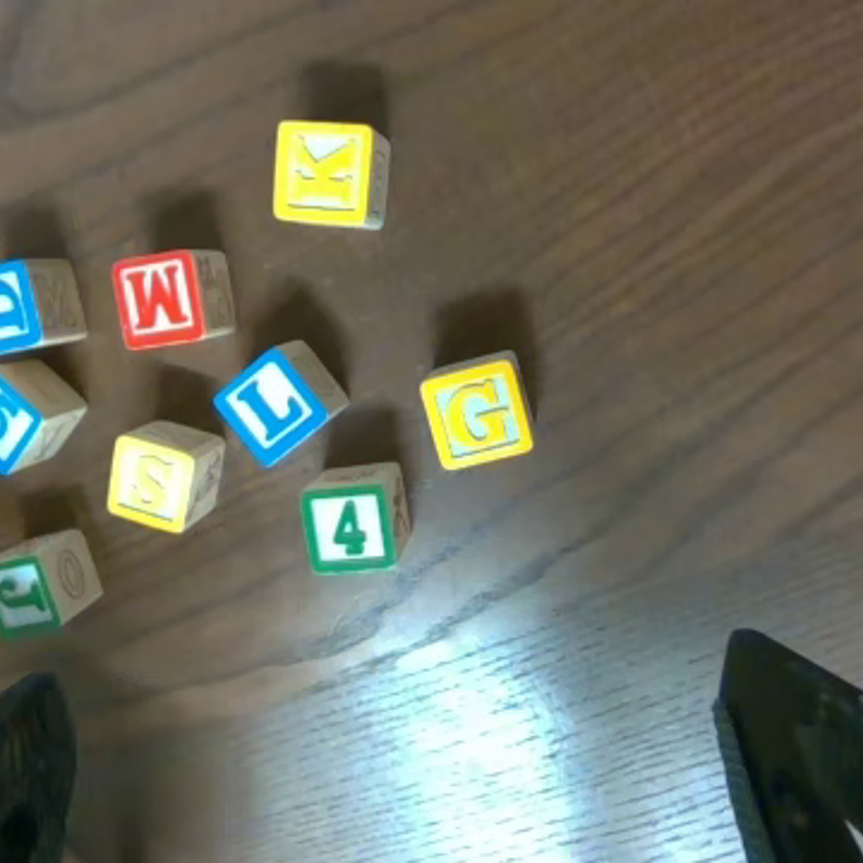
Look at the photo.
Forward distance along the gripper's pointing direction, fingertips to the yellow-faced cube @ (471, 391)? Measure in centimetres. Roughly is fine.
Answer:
16 centimetres
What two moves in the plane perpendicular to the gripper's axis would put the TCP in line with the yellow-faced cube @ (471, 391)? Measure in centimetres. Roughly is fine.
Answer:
right by 3 centimetres; down by 2 centimetres
